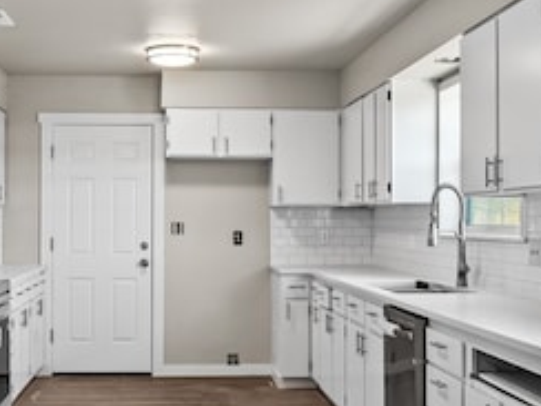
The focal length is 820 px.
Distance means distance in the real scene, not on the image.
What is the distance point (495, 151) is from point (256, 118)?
3.22 m

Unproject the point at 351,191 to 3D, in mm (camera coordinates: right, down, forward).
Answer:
(605, -78, 6345)

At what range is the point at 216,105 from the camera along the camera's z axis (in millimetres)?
6649

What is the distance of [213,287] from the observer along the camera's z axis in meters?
6.91

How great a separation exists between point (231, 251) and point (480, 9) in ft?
11.6

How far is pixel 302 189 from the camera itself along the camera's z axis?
6.70 meters

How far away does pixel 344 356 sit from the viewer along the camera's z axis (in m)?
5.12

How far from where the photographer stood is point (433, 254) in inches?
211

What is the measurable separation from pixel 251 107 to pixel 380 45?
4.54ft

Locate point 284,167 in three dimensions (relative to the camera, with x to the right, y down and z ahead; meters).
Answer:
(0.11, -0.28, 6.69)

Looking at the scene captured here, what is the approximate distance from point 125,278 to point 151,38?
7.10 ft

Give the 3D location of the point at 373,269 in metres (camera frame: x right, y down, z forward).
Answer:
(0.79, 0.52, 6.47)

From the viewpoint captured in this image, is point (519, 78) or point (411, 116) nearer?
point (519, 78)

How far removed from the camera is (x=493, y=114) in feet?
12.1

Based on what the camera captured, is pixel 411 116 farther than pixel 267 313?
No

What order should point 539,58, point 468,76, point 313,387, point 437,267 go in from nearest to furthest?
point 539,58, point 468,76, point 437,267, point 313,387

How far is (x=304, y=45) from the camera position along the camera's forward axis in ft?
19.2

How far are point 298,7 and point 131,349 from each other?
329cm

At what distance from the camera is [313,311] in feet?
20.2

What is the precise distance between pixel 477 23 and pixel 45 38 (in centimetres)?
293

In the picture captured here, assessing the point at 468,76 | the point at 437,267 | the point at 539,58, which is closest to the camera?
the point at 539,58

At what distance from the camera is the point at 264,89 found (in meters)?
6.72

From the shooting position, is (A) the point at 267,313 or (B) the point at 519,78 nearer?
(B) the point at 519,78
